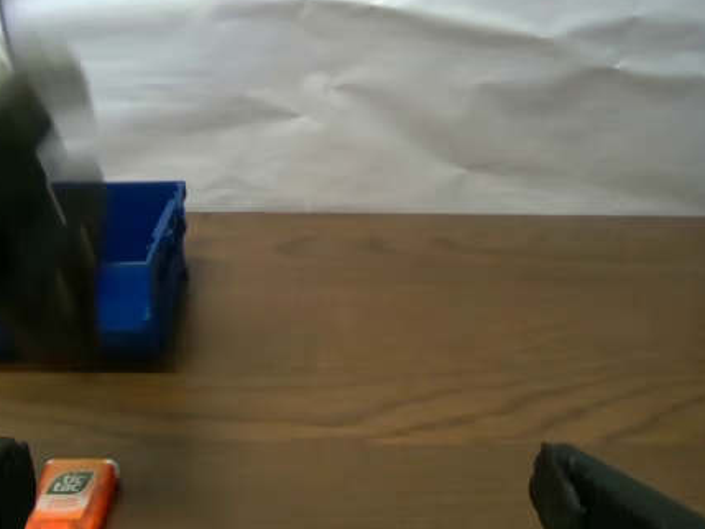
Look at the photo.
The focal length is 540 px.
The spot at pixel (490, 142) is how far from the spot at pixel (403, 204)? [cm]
about 11.0 centimeters
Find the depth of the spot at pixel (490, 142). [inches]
about 23.3 inches
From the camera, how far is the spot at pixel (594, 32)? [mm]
about 550 millimeters
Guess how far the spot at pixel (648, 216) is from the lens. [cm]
about 65.7 centimeters
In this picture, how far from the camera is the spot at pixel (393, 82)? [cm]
about 55.1 centimeters
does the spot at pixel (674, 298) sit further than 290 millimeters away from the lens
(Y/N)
Y
